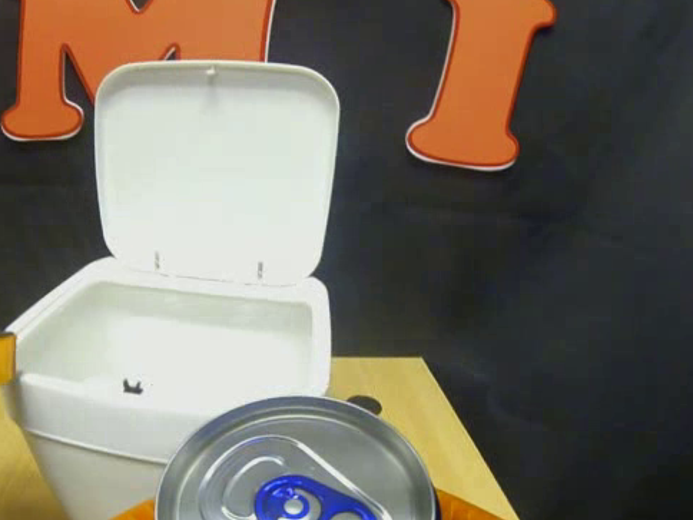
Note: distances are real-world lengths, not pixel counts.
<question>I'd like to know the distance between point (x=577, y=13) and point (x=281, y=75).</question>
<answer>Somewhere around 44.2cm.</answer>
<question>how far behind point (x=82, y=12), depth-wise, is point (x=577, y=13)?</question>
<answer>9.5cm more distance.</answer>
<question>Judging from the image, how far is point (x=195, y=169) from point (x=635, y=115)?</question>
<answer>Around 59.7cm, point to point.</answer>
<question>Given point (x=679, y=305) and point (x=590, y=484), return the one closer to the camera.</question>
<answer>Pretty sure it's point (x=679, y=305).</answer>
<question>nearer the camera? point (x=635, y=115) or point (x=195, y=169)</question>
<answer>The nearer one is point (x=195, y=169).</answer>
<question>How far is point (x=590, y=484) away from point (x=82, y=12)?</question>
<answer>About 106.6cm apart.</answer>
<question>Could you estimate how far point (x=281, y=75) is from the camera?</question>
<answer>About 30.6cm.</answer>
